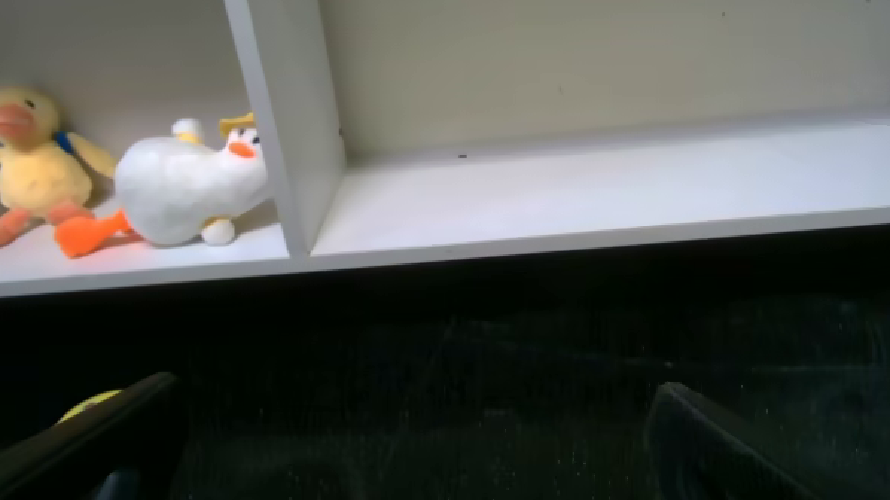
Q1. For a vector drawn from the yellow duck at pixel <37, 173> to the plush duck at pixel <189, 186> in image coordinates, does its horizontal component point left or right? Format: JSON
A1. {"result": "right"}

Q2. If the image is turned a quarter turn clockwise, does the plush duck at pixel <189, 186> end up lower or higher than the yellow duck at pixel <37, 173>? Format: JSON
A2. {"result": "lower"}

